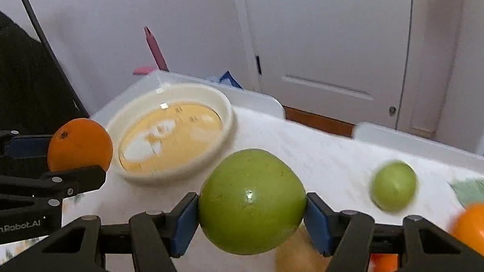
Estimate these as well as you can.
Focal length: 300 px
Input: If a portrait-mode effect kept the foreground crisp and blurred the background, which of the orange at <82, 143> or the green apple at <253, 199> would end up blurrier?
[A] the orange
[B] the green apple
Output: A
Input: First claim: the green apple is nearer the camera than the orange at <82, 143>. Second claim: the orange at <82, 143> is nearer the camera than the green apple. Which is false, the first claim or the second claim?
[A] the first claim
[B] the second claim
Output: B
Input: Suppose a straight sweep across the picture passes the orange at <82, 143> and then the green apple. Does it end on the right or left side?
[A] right
[B] left
Output: A
Input: If the photo were cut vertically halfway between the orange at <82, 143> and the green apple, would the orange at <82, 143> be on the left or right piece?
[A] right
[B] left
Output: B
Input: Rotate this image 180 degrees: would the green apple then appear lower than the orange at <82, 143>?
[A] no
[B] yes
Output: A
